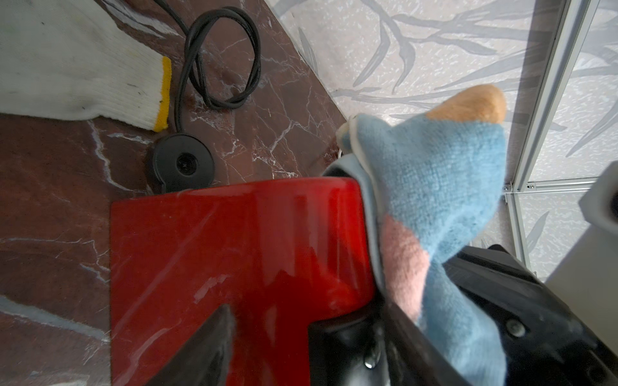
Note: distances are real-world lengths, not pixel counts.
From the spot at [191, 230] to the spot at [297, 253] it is 2.7 inches.
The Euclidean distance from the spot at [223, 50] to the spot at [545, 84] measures 21.7 inches.
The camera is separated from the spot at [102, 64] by 6.9 inches.
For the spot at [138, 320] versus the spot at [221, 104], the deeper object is the spot at [221, 104].
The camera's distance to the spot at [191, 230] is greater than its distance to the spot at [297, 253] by 1.3 inches.
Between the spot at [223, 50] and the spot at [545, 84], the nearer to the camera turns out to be the spot at [223, 50].
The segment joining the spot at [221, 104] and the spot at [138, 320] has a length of 8.3 inches.
